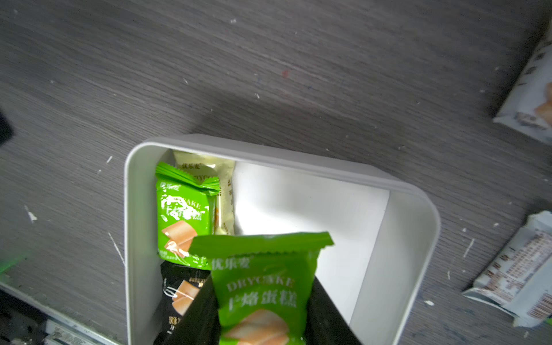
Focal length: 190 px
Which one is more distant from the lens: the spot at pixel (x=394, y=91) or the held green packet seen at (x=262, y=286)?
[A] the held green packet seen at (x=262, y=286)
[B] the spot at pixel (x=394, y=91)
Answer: B
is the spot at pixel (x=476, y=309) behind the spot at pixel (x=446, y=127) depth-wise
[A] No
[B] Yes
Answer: B
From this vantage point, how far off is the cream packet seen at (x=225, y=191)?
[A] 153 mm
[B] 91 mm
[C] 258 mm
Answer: A
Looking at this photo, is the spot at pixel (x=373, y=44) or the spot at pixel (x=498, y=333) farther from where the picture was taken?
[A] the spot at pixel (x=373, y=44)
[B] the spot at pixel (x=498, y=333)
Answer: B
